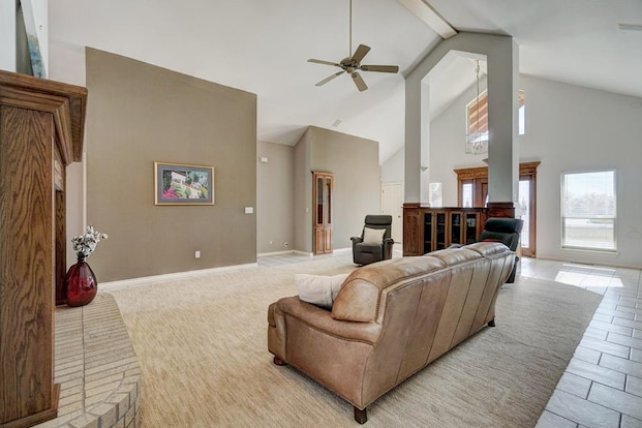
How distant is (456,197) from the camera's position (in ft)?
28.2

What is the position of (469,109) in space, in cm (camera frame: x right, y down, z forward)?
(418, -295, 839)

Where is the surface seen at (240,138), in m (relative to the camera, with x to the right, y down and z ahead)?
(-1.58, -1.49, 5.78)

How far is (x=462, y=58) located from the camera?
6.83 meters

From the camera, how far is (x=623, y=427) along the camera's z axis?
65.6 inches

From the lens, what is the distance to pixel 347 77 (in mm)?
6142

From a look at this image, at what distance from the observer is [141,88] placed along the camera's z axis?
466cm

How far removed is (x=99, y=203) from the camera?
435 centimetres

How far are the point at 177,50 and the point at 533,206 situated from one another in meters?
8.22

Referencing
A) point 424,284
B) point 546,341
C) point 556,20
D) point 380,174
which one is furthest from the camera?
point 380,174

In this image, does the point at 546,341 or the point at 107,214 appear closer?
the point at 546,341

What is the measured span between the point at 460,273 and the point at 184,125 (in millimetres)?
4918

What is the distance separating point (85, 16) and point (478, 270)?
17.7ft

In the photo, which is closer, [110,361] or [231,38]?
[110,361]

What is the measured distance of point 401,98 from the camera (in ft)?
25.6

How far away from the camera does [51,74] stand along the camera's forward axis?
13.7 feet

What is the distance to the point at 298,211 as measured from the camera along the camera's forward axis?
7965 mm

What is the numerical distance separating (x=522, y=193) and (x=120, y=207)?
8.66 m

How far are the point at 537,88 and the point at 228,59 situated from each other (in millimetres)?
6990

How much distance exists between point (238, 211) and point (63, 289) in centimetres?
324

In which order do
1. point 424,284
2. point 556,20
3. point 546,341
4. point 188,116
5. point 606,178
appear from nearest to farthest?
point 424,284
point 546,341
point 556,20
point 188,116
point 606,178

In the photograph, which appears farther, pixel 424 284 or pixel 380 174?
pixel 380 174

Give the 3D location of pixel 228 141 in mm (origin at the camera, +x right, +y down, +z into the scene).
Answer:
(-1754, -1388, 5634)
